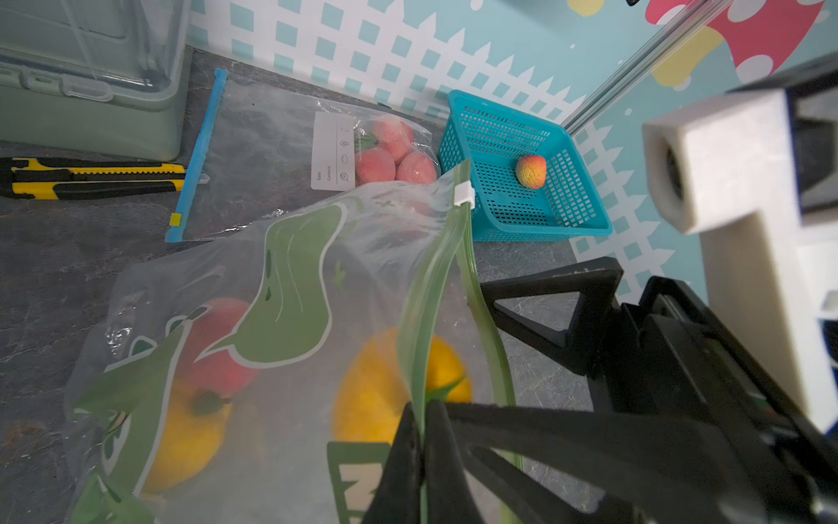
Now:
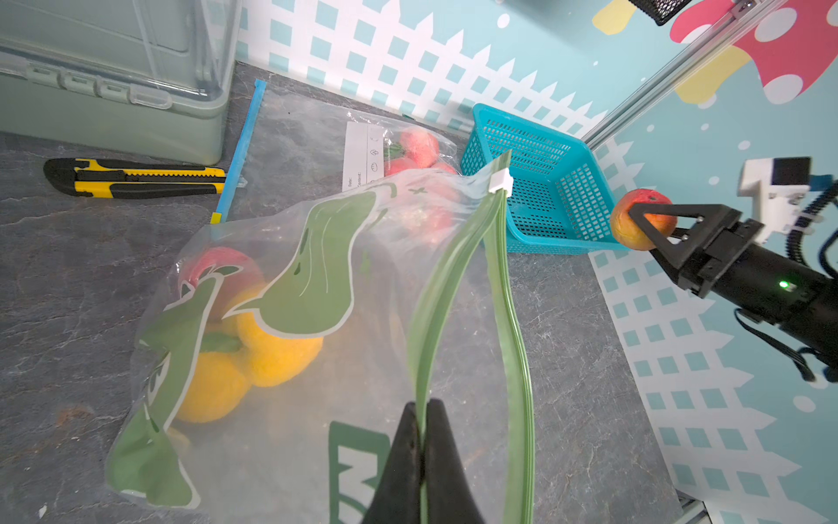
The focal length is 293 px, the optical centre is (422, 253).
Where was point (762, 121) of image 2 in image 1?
hidden
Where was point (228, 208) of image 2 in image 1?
[189, 207]
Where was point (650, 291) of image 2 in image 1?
[629, 274]
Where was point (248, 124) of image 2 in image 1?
[209, 116]
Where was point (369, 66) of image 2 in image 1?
[340, 52]
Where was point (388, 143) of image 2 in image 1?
[360, 133]
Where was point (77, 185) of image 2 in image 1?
[16, 187]
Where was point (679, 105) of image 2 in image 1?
[655, 87]
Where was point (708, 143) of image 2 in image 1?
hidden
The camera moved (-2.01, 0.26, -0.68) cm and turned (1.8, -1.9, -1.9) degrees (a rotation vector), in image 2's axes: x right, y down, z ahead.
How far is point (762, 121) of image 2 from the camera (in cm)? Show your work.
In image 1: hidden, so can't triangulate
Depth ~ 51.4 cm
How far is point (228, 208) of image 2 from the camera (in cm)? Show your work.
In image 1: (189, 207)
Lens distortion: small
With the camera's turn undone = (189, 207) rotated by (-1.8, 1.9, 1.9) degrees = (207, 210)
Shift in x = 207 - 228 = -21 px
Pixels from centre = 207 - 422 = -215 px
Depth = (focal length * move right - pixels from centre * move ahead) / shift = (293 * (-2.01) - (-215) * (-0.68)) / (-21) = (-588.93 - 146.2) / (-21) = -735.13 / (-21) = 35.0 cm
